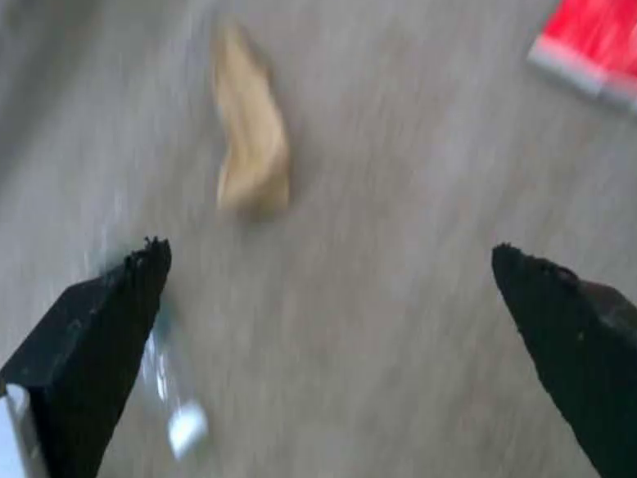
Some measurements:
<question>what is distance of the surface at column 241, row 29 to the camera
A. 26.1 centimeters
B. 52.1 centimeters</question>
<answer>B</answer>
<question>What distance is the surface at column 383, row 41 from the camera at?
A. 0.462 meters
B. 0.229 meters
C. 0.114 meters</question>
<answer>A</answer>
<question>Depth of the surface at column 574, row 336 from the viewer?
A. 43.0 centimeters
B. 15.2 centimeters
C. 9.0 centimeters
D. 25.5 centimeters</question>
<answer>C</answer>
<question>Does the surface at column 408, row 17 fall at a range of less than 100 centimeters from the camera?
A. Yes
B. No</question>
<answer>A</answer>
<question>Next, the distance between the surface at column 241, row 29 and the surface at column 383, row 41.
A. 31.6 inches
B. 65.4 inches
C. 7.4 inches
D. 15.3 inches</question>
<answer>C</answer>
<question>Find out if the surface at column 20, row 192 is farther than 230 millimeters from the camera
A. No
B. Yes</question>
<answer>B</answer>
